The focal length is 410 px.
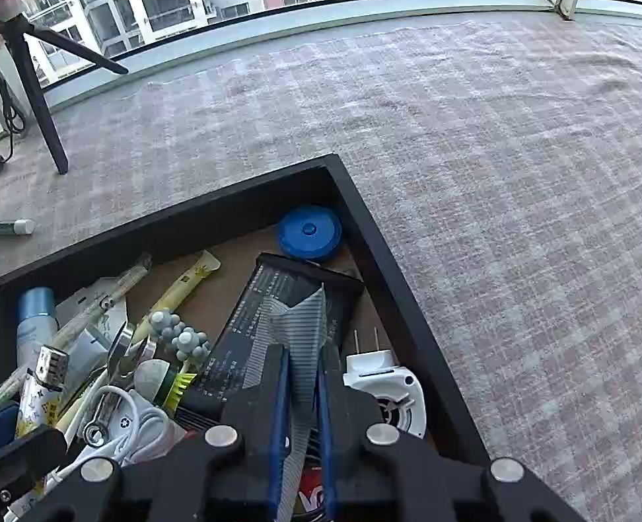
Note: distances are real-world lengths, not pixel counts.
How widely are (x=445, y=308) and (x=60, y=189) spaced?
0.400m

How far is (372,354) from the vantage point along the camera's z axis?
0.777 feet

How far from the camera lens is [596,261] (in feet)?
0.978

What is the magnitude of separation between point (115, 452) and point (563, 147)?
1.539 ft

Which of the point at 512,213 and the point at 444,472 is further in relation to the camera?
the point at 512,213

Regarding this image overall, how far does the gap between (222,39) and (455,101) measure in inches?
11.96

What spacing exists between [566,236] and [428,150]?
15.1 cm

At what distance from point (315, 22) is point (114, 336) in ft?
1.482

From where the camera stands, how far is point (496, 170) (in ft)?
1.151

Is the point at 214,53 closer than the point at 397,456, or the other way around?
the point at 397,456

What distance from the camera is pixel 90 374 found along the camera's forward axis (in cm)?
24.1

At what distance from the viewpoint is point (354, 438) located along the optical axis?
0.077m

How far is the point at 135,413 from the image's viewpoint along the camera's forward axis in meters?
0.196

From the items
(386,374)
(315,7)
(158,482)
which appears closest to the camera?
(158,482)

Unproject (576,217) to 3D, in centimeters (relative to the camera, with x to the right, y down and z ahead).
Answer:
(23.8, -3.9, 32.1)

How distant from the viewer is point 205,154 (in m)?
0.378

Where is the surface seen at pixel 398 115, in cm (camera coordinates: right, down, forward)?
(8.0, -14.8, 39.1)

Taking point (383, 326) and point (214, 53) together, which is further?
point (214, 53)

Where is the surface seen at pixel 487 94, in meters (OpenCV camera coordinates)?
(0.190, -0.186, 0.405)

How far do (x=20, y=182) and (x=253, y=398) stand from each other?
1.553 feet

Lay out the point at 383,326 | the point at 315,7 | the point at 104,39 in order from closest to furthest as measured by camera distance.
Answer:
the point at 383,326 → the point at 104,39 → the point at 315,7

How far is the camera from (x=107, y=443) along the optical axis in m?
0.199

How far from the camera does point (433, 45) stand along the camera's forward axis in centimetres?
45.8
